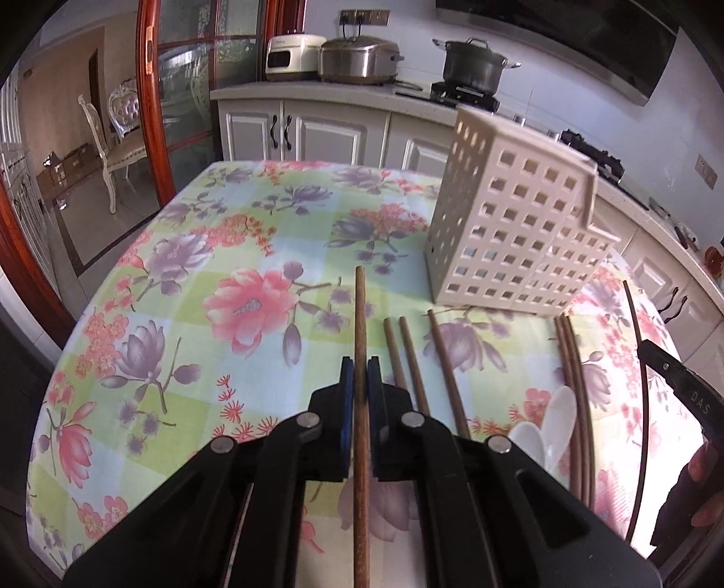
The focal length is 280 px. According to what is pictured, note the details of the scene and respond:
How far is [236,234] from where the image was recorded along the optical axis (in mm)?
267

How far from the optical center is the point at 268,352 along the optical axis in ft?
0.597

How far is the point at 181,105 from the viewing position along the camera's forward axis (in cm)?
81.9

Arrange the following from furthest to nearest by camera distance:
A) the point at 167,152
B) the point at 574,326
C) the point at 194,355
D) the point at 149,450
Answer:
the point at 167,152 → the point at 574,326 → the point at 194,355 → the point at 149,450

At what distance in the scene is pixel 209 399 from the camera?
0.152m

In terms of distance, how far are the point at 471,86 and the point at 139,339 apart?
0.958m

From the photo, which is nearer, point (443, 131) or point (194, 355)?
point (194, 355)

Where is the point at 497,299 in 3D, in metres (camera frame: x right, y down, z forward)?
(0.115, 0.001, 0.216)

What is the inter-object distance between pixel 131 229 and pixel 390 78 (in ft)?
6.121

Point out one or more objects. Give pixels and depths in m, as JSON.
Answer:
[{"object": "white perforated utensil holder", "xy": [512, 226], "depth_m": 0.162}, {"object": "brown wooden chopstick", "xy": [361, 317], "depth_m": 0.151}, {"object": "floral cloth", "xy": [226, 294], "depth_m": 0.211}]

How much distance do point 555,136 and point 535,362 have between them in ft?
2.227

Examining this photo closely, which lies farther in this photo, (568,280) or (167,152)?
(167,152)

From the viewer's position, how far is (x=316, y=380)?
0.566ft

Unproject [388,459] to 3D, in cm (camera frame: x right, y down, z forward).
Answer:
(0.7, 4.3, 6.5)

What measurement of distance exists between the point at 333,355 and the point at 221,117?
117.8 centimetres

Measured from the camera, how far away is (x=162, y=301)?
7.77 inches

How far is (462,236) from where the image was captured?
0.567ft

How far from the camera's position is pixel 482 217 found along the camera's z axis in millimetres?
160
